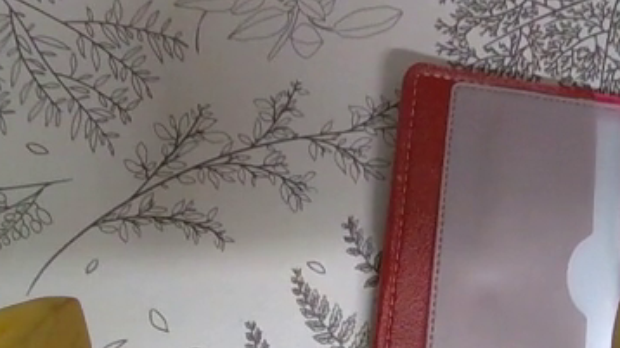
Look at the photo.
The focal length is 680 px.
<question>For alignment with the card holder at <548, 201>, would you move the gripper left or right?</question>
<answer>Measured against the claw, the card holder at <548, 201> lies right.</answer>
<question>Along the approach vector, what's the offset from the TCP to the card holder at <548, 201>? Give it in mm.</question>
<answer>Depth-wise, along the approach, the card holder at <548, 201> lies in front of the fingers by 91mm.</answer>
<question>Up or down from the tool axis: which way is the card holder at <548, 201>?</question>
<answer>In the gripper's frame, pointing straight at the card holder at <548, 201> requires the gripper to move down.</answer>
